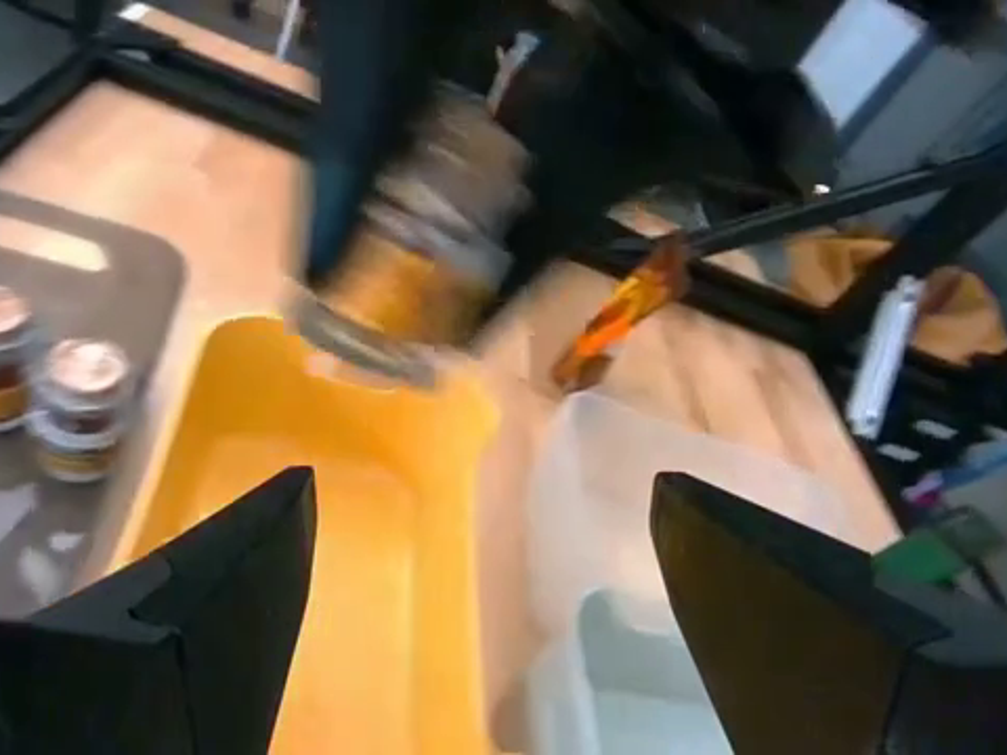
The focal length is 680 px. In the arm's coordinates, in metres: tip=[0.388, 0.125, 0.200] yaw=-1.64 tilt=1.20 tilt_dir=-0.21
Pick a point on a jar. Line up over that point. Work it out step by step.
Jar: pixel (422, 233)
Going straight down, the gripper lands: below the picture
Offset right in the picture ≈ -0.012 m
Offset up in the picture ≈ 0.056 m
Picture right, in the arm's axes = (cos(yaw), sin(yaw)) = (cos(-1.64), sin(-1.64)) = (-0.069, -0.998)
Picture up, in the arm's axes = (-sin(yaw), cos(yaw)) = (0.998, -0.069)
Move = offset right * picture right + offset up * picture up = -0.012 * (-0.069, -0.998) + 0.056 * (0.998, -0.069) = (0.057, 0.008) m
New position = tip + move = (0.388, 0.125) + (0.057, 0.008) = (0.445, 0.133) m
Length of the move = sqrt(0.057^2 + 0.008^2) = 0.058 m
Lined up already (within 0.02 m)? 0.058 >= 0.02, so no
